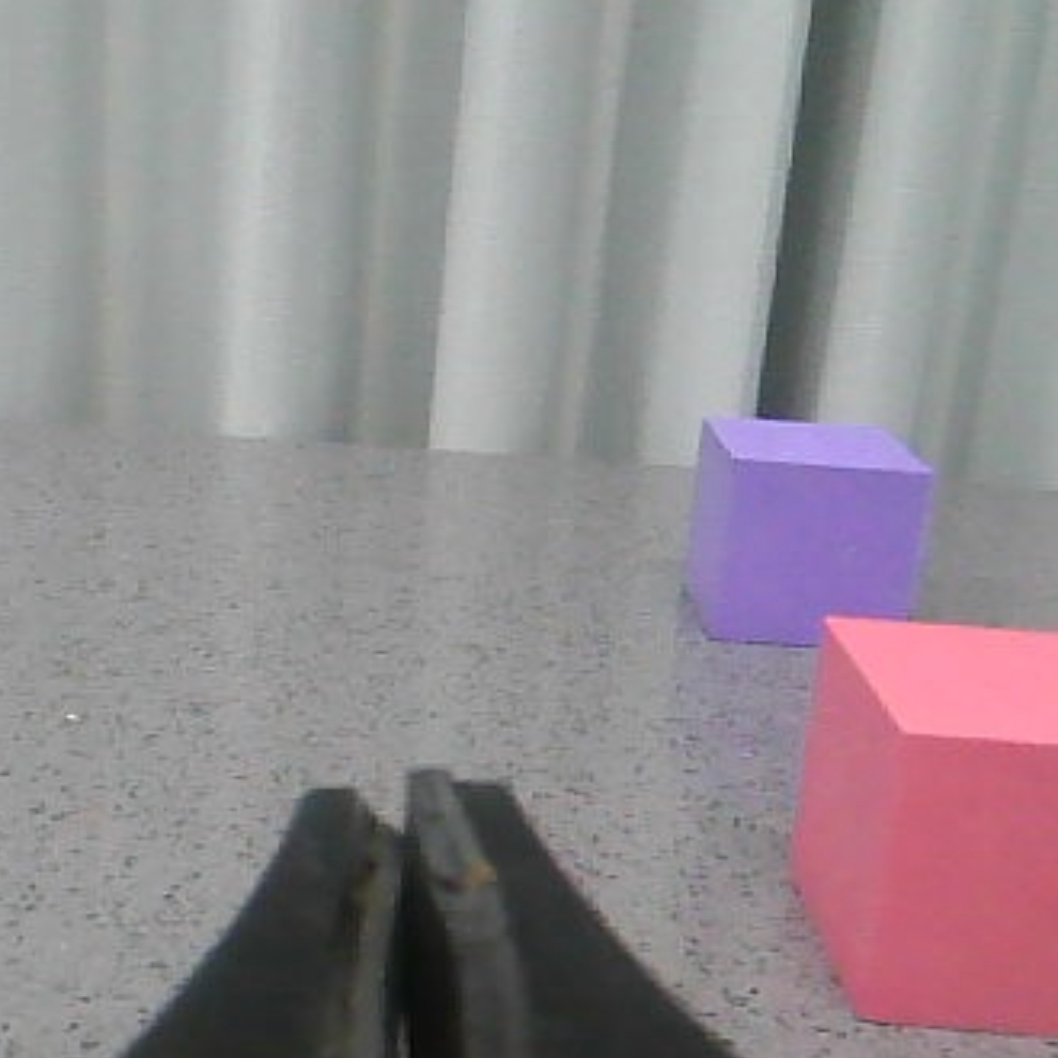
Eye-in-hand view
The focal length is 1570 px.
<question>If you counted objects on each side of the photo's vertical midline, which side's count, left or right, would include the purple cube at pixel column 812, row 514?</question>
<answer>right</answer>
<question>Is the purple cube at pixel column 812, row 514 most distant from the left or right edge of the photo?</question>
<answer>left</answer>
